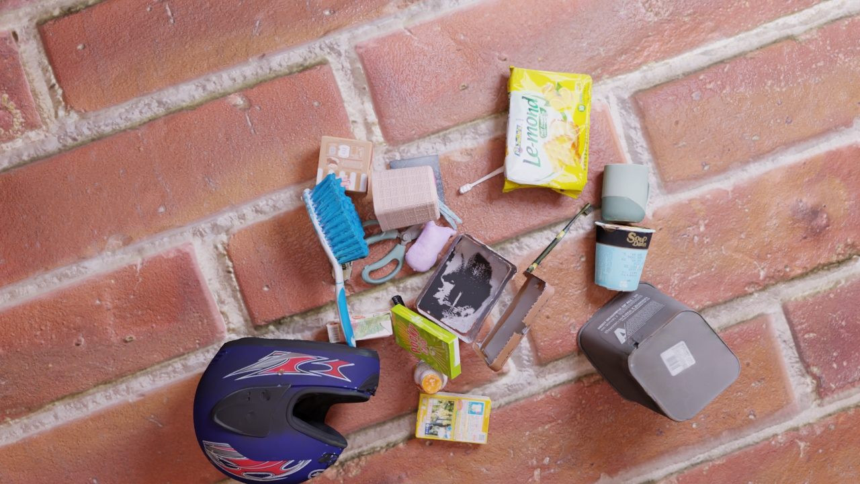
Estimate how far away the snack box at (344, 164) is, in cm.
116.1
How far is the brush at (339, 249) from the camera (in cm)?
111.7
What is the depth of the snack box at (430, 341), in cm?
113.0
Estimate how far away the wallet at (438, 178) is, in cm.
119.7
